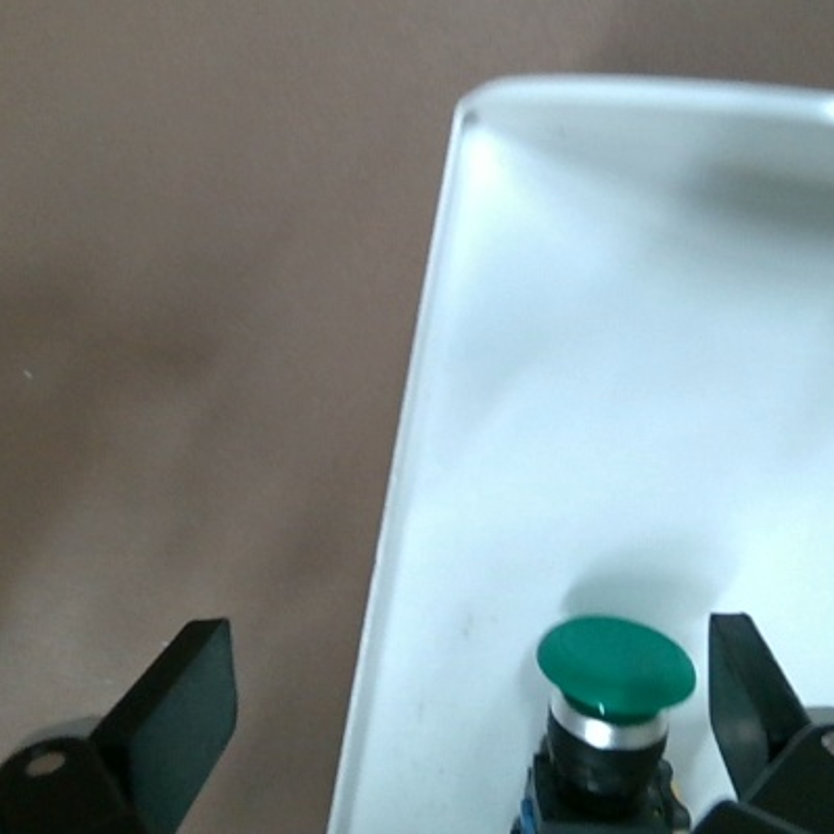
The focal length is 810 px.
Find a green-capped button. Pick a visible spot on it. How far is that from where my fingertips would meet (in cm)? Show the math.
Where the fingertips would meet: at (470, 630), depth: about 16.4 cm
Green-capped button: at (617, 667), depth: about 18.7 cm
Forward = object depth - fingertip depth = 18.7 - 16.4 = 2.3 cm
Right of the fingertips: about 3.3 cm
Down from the fingertips: about 1.7 cm
Straight-line distance = sqrt(forward^2 + right^2 + down^2) = sqrt(2.3^2 + 3.3^2 + 1.7^2) = 4.4 cm
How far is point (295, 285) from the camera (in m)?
0.285
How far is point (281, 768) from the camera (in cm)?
29.9
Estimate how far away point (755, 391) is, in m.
0.208
